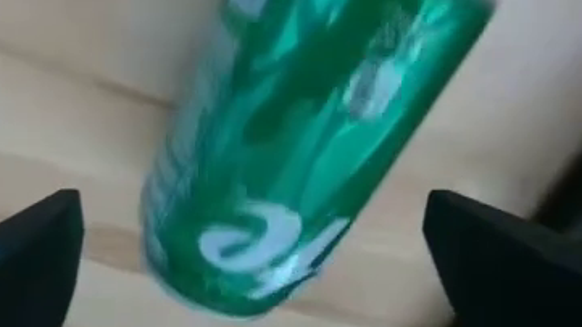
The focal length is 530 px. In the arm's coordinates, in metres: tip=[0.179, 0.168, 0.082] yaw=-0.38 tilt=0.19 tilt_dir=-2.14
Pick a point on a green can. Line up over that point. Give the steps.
Green can: pixel (310, 108)
Where the gripper would land: (267, 157)
Error right in the picture ≈ 0.010 m
Error up in the picture ≈ 0.013 m
Picture right, in the arm's axes = (cos(yaw), sin(yaw)) = (cos(-0.38), sin(-0.38)) = (0.929, -0.371)
Picture up, in the arm's axes = (-sin(yaw), cos(yaw)) = (0.371, 0.929)
Move = error right × picture right + error up × picture up = 0.010 × (0.929, -0.371) + 0.013 × (0.371, 0.929) = (0.014, 0.008) m
Target = tip + move = (0.179, 0.168) + (0.014, 0.008) = (0.193, 0.176) m
Distance to move = √(0.014² + 0.008²) = 0.016 m
Lined up before the move (within 0.02 m)? 0.016 < 0.02, so yes
